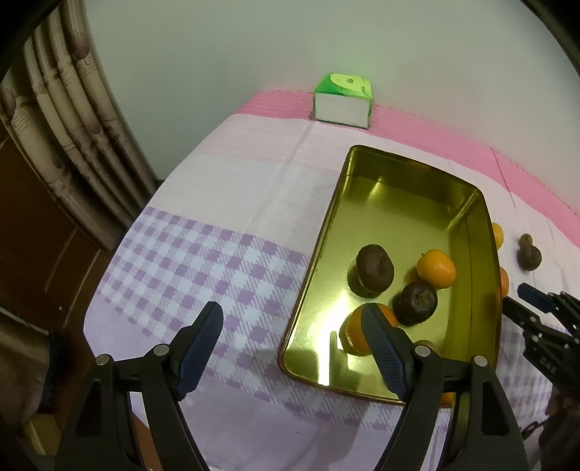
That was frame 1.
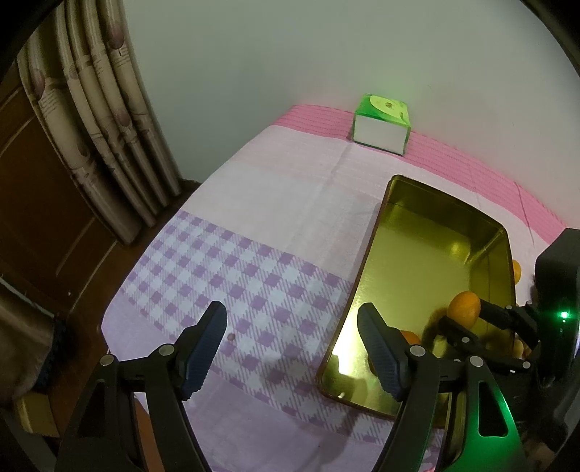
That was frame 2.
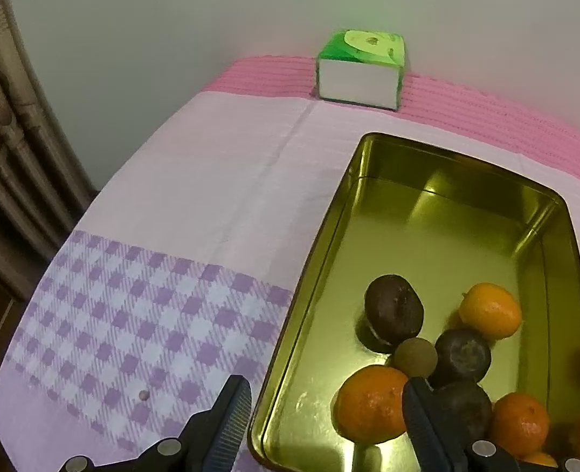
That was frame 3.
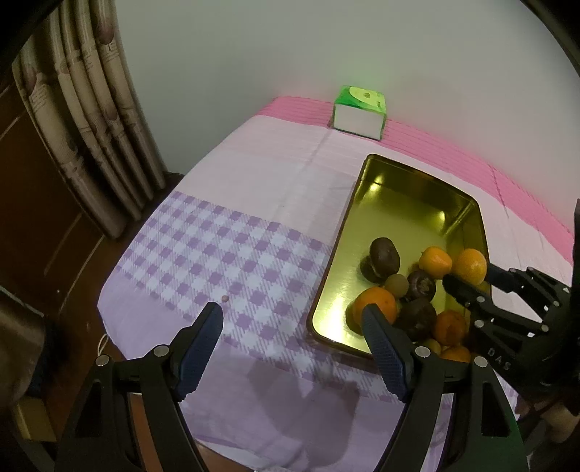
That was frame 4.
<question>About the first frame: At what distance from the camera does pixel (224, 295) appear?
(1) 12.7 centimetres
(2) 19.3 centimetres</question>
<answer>(2)</answer>
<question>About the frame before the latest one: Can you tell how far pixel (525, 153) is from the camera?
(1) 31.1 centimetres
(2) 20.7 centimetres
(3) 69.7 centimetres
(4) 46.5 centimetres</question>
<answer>(1)</answer>
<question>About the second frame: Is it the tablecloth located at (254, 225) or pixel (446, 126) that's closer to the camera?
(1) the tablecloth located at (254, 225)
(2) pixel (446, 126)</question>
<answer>(1)</answer>
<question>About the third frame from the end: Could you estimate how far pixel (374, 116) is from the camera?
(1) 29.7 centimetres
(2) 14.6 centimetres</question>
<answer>(1)</answer>
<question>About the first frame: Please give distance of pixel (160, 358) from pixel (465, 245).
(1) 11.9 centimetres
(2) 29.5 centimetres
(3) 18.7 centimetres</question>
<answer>(2)</answer>
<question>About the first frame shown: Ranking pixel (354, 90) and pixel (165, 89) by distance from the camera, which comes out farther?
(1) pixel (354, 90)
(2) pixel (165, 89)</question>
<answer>(2)</answer>
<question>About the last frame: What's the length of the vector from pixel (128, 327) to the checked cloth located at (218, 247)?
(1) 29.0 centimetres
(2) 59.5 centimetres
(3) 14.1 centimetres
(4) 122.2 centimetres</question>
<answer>(3)</answer>
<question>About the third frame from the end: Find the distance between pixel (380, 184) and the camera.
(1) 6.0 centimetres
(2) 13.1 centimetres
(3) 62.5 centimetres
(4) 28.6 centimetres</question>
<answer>(4)</answer>
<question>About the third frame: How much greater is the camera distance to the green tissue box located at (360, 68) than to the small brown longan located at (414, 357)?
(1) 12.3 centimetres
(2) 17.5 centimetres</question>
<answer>(2)</answer>
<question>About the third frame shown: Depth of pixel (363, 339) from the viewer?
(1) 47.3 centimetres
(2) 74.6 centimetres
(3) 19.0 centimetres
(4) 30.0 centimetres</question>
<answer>(3)</answer>
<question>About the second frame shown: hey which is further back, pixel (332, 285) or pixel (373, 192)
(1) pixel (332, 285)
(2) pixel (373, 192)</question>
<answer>(2)</answer>
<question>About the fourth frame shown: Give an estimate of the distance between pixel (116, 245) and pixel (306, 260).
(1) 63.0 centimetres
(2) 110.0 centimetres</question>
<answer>(2)</answer>
